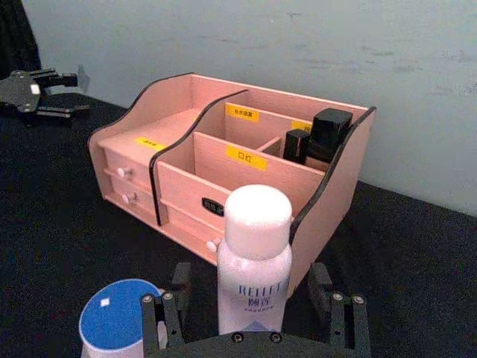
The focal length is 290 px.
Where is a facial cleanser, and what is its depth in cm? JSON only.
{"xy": [253, 260], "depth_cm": 15.2}
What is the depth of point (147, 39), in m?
0.603
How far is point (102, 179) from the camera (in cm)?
38.3
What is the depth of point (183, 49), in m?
0.560
